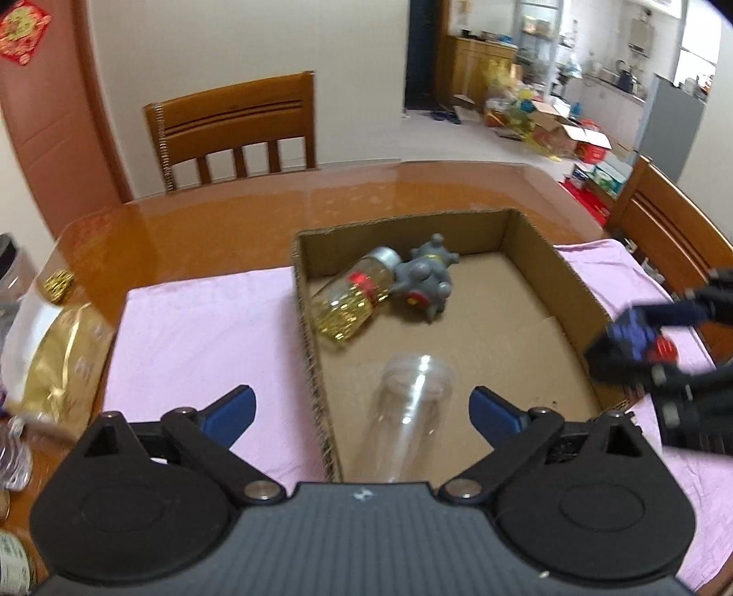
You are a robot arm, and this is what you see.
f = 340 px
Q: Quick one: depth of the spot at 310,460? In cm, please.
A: 24.3 cm
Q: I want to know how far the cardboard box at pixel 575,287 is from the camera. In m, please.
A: 0.278 m
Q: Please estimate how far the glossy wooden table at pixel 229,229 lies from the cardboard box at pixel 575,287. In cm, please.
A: 42.0 cm
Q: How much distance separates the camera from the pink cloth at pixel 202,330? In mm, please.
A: 319 mm
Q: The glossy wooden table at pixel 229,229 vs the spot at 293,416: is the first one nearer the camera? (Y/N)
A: N
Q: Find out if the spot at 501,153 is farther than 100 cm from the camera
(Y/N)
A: Y
